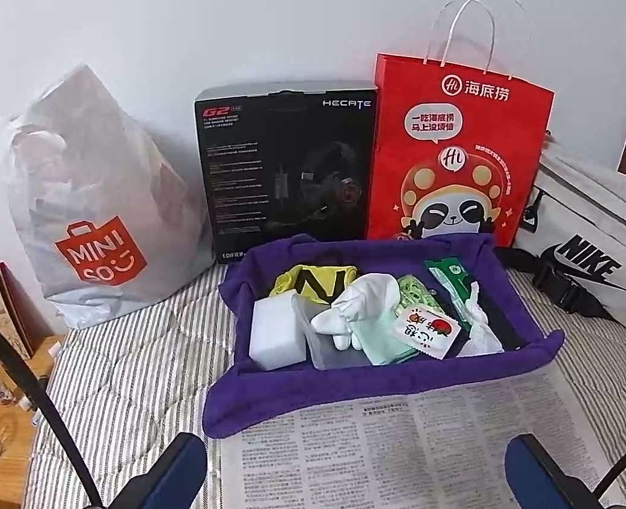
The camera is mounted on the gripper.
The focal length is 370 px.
Compute the depth of the point at (167, 471) in camera coordinates. I need it in cm. Format: JSON
Answer: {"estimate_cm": 8.0}
Compute the depth of the point at (178, 83) in camera coordinates. I need it in cm. Format: JSON
Answer: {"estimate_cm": 44.8}
Compute the depth of the point at (292, 502) in camera coordinates. I need it in cm. Format: JSON
Answer: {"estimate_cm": 25.6}
Compute the depth of the point at (453, 198) in camera coordinates. I need it in cm. Format: JSON
Answer: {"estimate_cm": 46.9}
